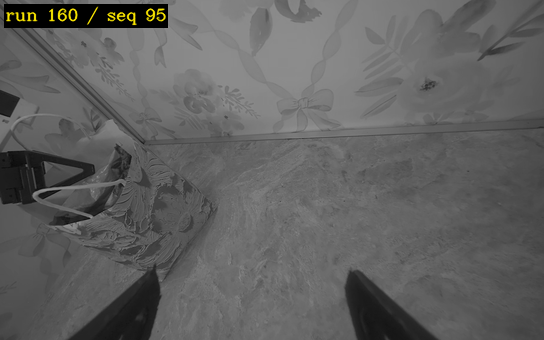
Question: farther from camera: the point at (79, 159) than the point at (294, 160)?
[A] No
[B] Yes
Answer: [A]

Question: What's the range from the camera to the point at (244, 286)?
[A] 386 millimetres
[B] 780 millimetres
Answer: [A]

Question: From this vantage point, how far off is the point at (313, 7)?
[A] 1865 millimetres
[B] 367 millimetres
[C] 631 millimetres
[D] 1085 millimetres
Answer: [B]

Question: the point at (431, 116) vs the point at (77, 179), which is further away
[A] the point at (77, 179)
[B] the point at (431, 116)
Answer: [B]

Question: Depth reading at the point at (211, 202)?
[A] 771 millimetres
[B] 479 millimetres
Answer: [B]

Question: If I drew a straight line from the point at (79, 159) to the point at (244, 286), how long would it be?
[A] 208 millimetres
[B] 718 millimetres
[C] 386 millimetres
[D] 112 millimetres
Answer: [C]

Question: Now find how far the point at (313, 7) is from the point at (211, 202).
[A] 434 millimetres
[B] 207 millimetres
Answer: [A]

